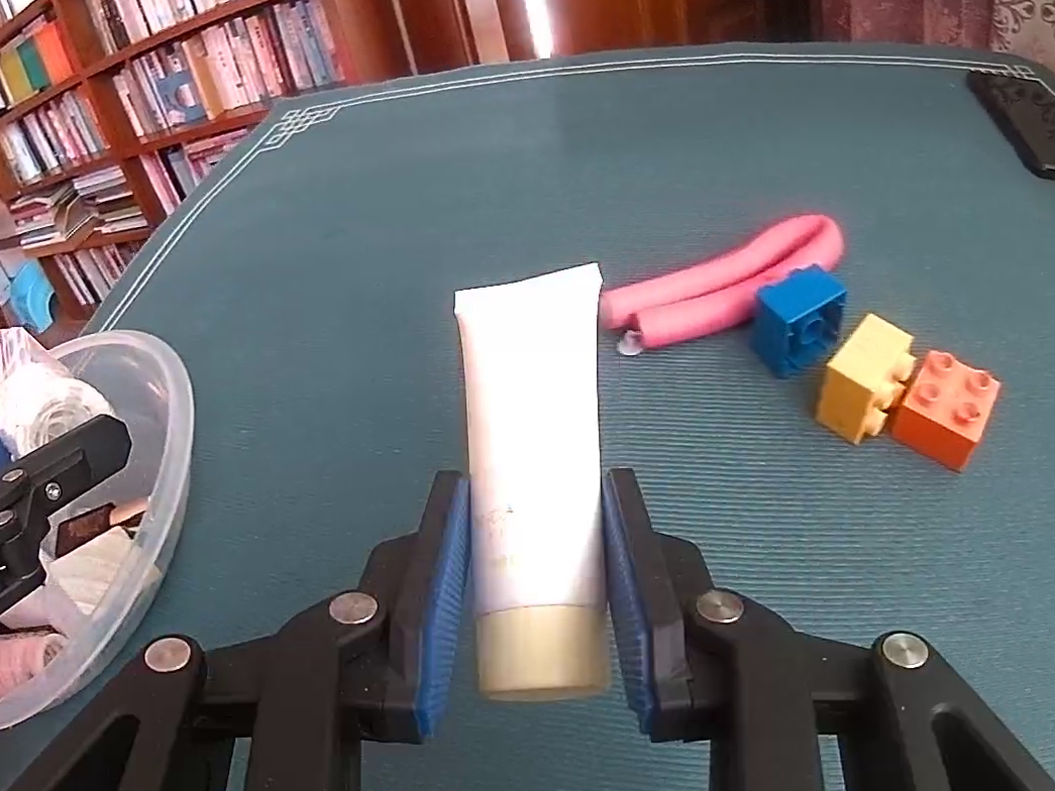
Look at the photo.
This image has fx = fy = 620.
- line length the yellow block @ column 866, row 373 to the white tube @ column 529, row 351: 12.3 cm
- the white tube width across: 2.4 cm
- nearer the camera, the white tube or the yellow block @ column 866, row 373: the white tube
